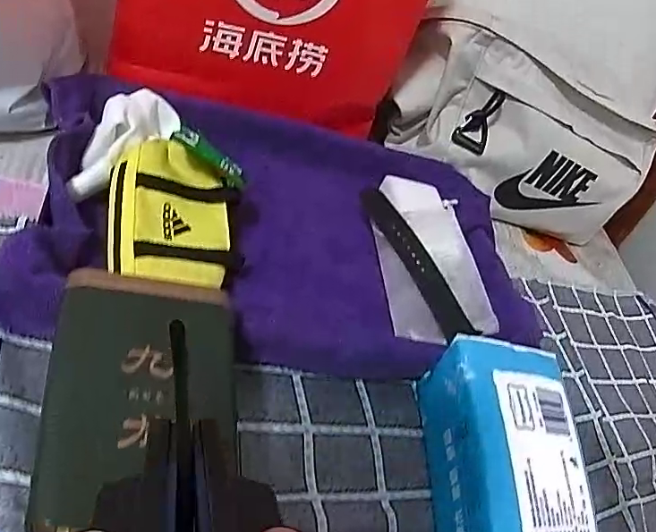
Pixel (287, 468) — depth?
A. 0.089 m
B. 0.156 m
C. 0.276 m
C
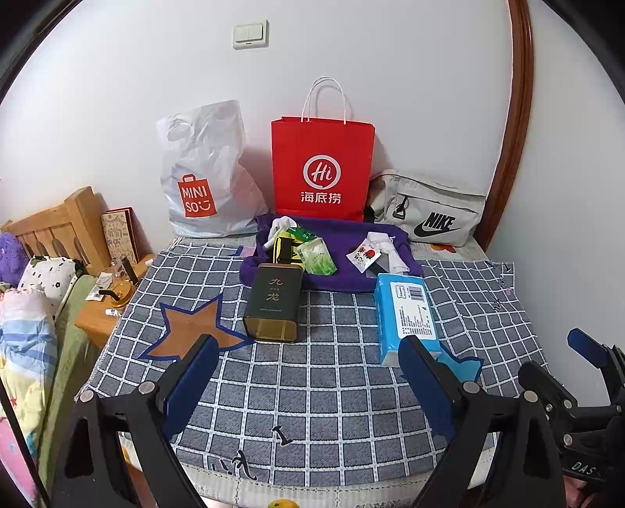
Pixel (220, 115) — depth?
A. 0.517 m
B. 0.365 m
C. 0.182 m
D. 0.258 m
B
